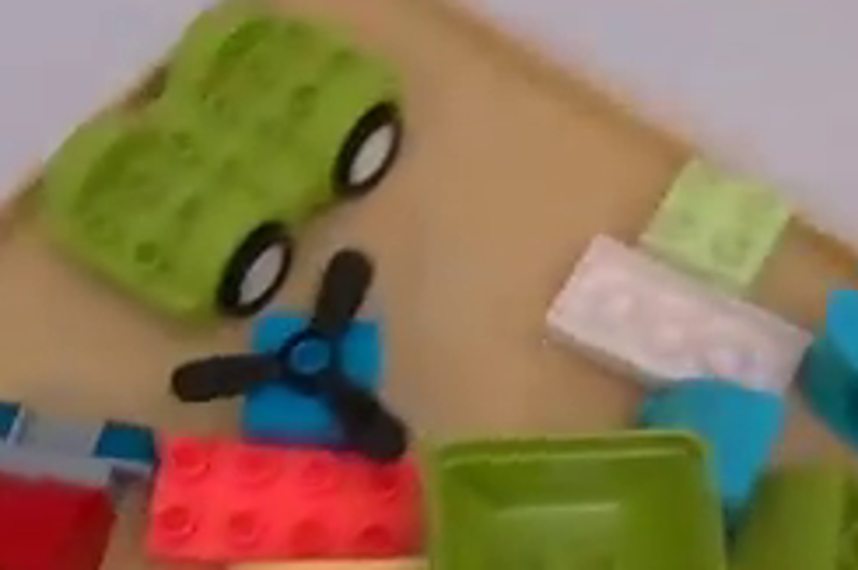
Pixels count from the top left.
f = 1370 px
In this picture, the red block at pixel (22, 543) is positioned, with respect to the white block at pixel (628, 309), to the left.
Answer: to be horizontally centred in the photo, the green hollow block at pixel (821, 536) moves left.
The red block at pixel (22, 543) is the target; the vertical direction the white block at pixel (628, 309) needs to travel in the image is down.
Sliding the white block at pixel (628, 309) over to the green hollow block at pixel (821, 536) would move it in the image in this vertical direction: down.
